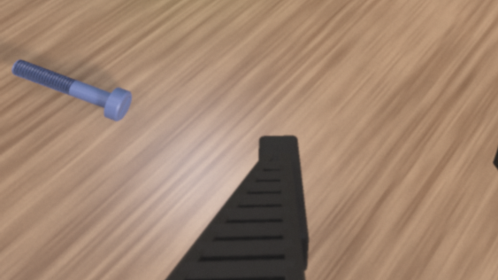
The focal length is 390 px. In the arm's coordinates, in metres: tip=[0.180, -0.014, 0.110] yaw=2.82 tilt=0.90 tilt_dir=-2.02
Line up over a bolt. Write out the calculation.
Bolt: pixel (77, 89)
Going straight down, the gripper lands at: (320, 188)
Gap right in the picture ~ -0.088 m
Gap up in the picture ~ 0.032 m
Picture right, in the arm's axes = (cos(yaw), sin(yaw)) = (cos(2.82), sin(2.82)) = (-0.949, 0.316)
Picture up, in the arm's axes = (-sin(yaw), cos(yaw)) = (-0.316, -0.949)
Move = gap right * picture right + gap up * picture up = -0.088 * (-0.949, 0.316) + 0.032 * (-0.316, -0.949) = (0.073, -0.058) m
Target = tip + move = (0.180, -0.014) + (0.073, -0.058) = (0.253, -0.072) m
Distance to move = sqrt(0.073**2 + (-0.058)**2) = 0.093 m
Lined up before moving (within 0.02 m)? 0.093 >= 0.02, so no
